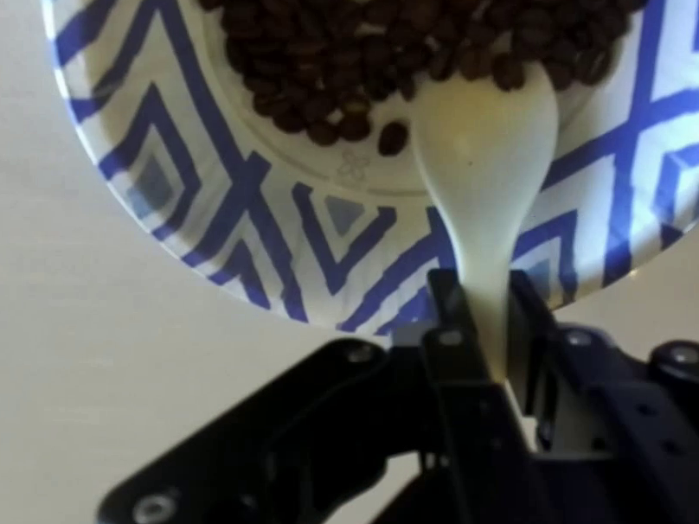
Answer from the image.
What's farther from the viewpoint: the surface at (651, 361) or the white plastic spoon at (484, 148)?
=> the white plastic spoon at (484, 148)
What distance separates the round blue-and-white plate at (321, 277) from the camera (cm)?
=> 17.6 cm
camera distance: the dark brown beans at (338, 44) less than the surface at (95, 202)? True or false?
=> true
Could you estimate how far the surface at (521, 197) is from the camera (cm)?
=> 15.8 cm
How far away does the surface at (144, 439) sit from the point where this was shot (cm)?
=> 29.0 cm
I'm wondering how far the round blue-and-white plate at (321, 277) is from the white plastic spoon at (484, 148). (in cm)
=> 5.6 cm
